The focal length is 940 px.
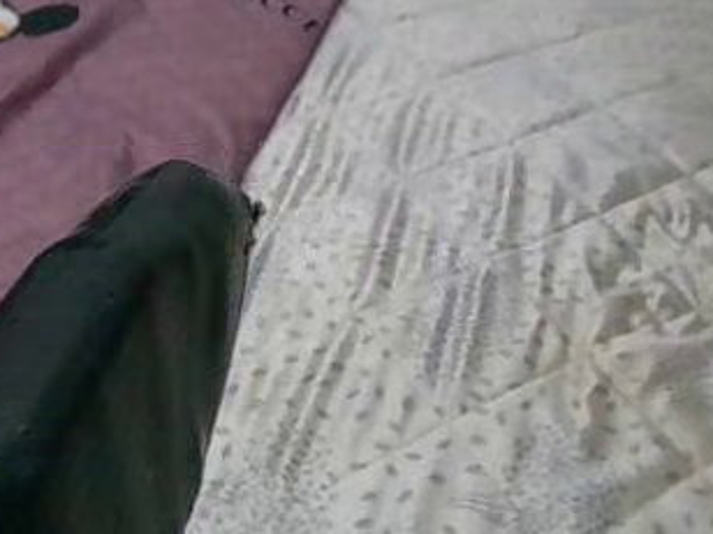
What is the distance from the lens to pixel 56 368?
0.222ft

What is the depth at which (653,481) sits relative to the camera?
0.50 m

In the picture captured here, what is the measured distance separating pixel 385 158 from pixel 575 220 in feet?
0.48

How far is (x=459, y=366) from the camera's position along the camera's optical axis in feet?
1.83

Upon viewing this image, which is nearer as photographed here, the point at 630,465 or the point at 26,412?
the point at 26,412

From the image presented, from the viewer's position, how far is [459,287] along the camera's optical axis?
602 mm

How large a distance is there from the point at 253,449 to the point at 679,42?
0.54 metres

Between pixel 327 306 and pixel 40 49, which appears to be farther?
pixel 40 49

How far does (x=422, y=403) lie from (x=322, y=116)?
27.3cm

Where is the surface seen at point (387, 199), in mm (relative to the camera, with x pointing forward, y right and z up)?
(659, 22, 47)

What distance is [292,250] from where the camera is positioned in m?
0.62

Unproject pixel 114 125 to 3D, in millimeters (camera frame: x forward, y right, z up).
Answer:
(658, -161, 97)

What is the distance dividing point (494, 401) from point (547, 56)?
36.9 centimetres

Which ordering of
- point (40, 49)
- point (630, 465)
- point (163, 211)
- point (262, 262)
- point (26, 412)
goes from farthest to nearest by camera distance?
point (40, 49) → point (262, 262) → point (630, 465) → point (163, 211) → point (26, 412)

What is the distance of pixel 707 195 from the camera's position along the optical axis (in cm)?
66.8

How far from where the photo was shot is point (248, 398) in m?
0.54

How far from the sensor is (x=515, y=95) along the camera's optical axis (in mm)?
750

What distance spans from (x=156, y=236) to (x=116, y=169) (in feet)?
1.83

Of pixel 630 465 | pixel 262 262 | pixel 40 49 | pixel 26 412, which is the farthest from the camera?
pixel 40 49

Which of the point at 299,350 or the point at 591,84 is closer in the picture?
the point at 299,350

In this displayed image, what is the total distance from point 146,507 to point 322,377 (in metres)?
0.47

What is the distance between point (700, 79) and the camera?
776 mm

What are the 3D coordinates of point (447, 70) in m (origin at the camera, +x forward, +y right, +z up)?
(0.772, 0.076, 0.164)
